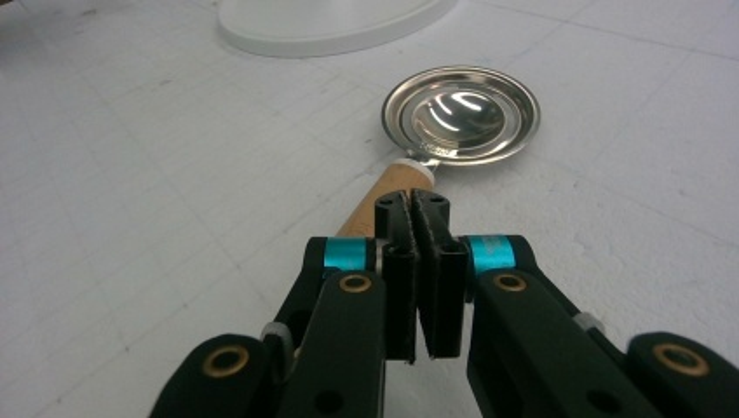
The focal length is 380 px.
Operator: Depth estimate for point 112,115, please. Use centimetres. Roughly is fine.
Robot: 25
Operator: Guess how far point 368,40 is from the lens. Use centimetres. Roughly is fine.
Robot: 26
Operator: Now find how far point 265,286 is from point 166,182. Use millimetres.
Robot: 94
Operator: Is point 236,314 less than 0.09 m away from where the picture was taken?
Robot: no
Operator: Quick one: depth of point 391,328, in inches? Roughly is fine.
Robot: 3
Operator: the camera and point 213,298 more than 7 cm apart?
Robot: yes
